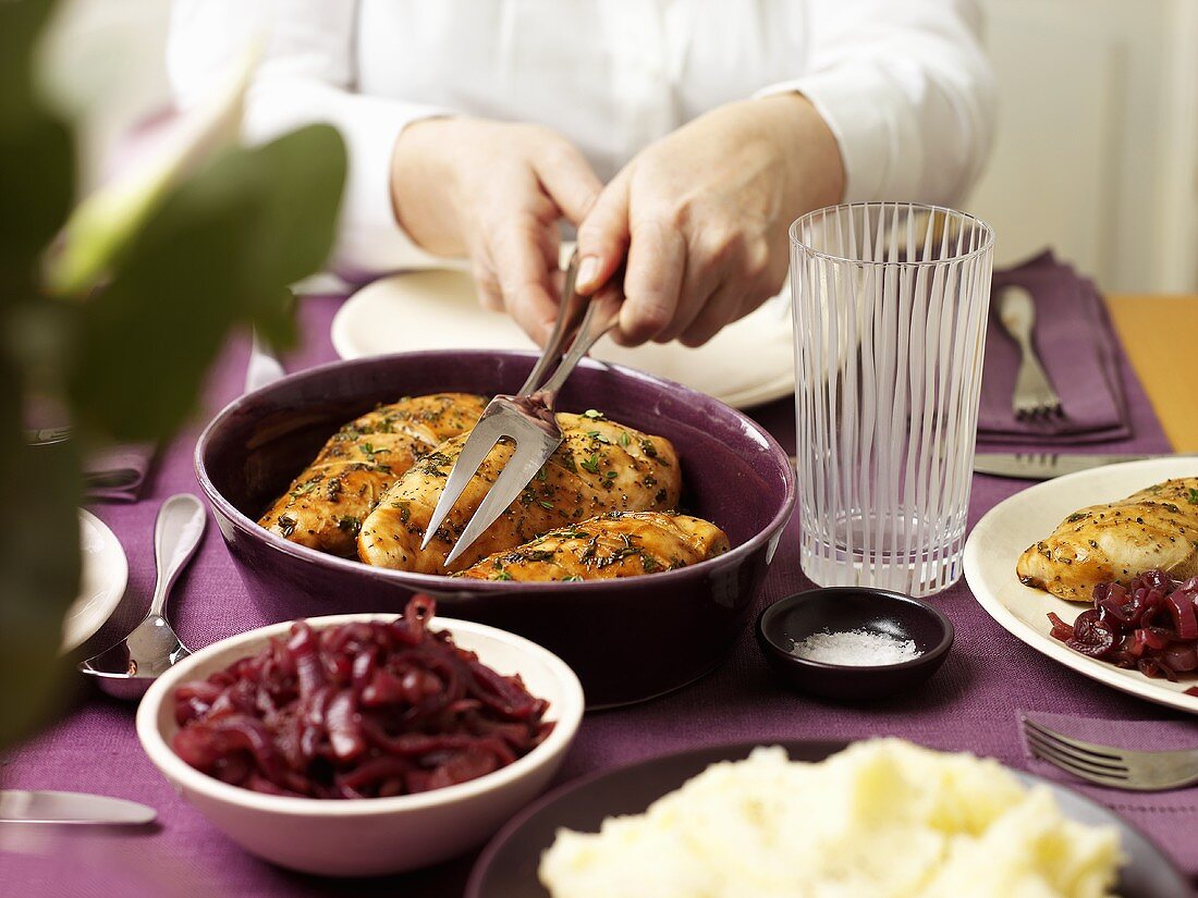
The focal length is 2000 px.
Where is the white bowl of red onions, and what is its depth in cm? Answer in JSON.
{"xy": [363, 737], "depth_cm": 64.5}
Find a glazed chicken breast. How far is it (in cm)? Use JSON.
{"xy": [538, 511], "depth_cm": 82.6}
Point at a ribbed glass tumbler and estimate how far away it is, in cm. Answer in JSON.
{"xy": [888, 390], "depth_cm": 82.6}
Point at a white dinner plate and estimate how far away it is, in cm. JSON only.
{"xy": [472, 327], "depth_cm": 113.3}
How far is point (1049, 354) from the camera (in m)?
1.116
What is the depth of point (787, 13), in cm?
136.2
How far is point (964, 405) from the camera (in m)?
0.836
